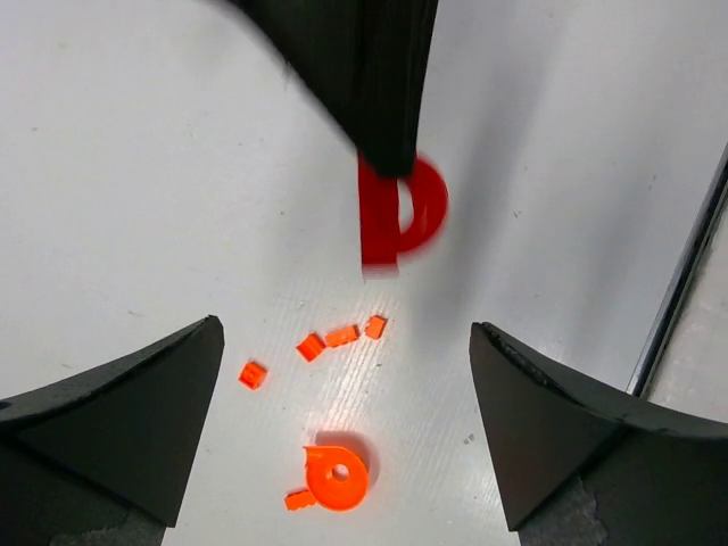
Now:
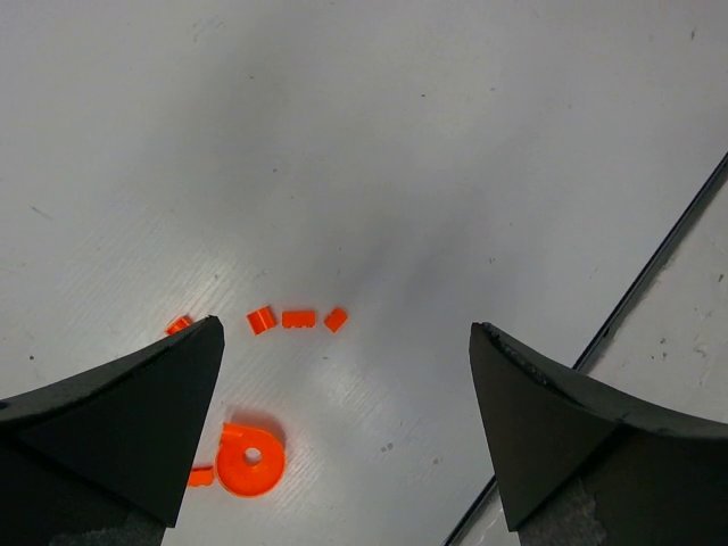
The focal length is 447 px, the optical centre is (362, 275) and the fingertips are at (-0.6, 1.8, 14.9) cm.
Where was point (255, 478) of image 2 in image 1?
[345, 492]
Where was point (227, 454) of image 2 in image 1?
[316, 474]
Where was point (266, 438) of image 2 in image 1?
[346, 454]
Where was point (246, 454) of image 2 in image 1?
[333, 472]
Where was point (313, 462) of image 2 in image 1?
[398, 468]
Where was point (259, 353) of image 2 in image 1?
[320, 377]
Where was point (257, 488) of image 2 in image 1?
[349, 501]
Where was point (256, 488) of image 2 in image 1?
[348, 501]
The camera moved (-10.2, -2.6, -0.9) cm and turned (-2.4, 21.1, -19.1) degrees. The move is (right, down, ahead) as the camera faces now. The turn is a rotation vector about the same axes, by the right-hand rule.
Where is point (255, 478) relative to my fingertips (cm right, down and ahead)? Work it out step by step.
Match in image 1: (345, 492)
Lens distortion: small
Corrected for the turn = (345, 492) rotated by (2.4, -21.1, 19.1) degrees = (97, 445)
Shift in x = 97 - 255 = -158 px
Pixels from centre = 97 - 362 = -265 px
Depth = (focal length * move right - pixels from centre * move ahead) / shift = (447 * (-10.2) - (-265) * (-0.9)) / (-158) = (-4559.4 - 238.5) / (-158) = -4797.9 / (-158) = 30.4 cm
Right of the camera: about -7.4 cm
Down from the camera: about 13.9 cm
Offset = (right, down, depth) - fingertips = (-7.4, 13.9, 30.4) - (-0.6, 1.8, 14.9) = (-6.8, 12.1, 15.5) cm
Between the fingers? no
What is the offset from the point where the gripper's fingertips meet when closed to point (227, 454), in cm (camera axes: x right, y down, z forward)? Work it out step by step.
Match in image 1: (316, 474)
Lens distortion: small
Corrected for the turn = (316, 474) rotated by (2.4, -21.1, 19.1) degrees = (68, 420)
Shift in x = 68 - 227 = -159 px
Pixels from centre = 68 - 362 = -294 px
Depth = (focal length * move right - pixels from centre * move ahead) / shift = (447 * (-10.2) - (-294) * (-0.9)) / (-159) = (-4559.4 - 264.6) / (-159) = -4824 / (-159) = 30.3 cm
Right of the camera = (x - centre x) * depth / focal length = (227 - 362) * 30.3 / 447 = -9.2 cm
Down from the camera = (y - centre y) * depth / focal length = (454 - 275) * 30.3 / 447 = 12.1 cm
Offset = (right, down, depth) - fingertips = (-9.2, 12.1, 30.3) - (-0.6, 1.8, 14.9) = (-8.6, 10.3, 15.4) cm
Between the fingers? no
